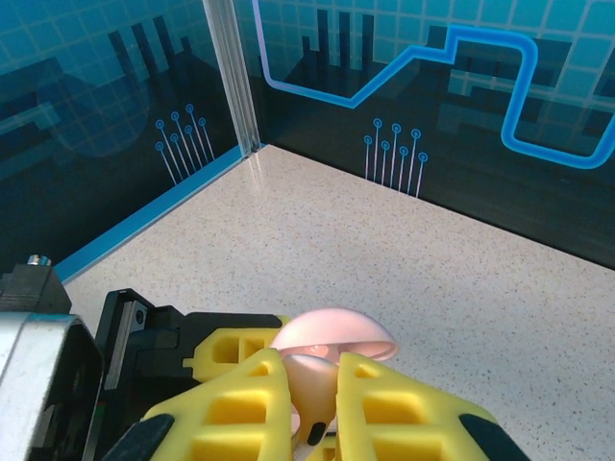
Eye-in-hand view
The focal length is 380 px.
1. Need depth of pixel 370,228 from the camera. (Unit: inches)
25.8 inches
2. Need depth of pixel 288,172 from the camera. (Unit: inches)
31.3 inches
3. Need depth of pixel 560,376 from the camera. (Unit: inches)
17.6 inches
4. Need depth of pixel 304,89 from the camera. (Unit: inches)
28.7 inches
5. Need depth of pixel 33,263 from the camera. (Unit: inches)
4.0 inches
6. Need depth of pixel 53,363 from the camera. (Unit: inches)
3.1 inches
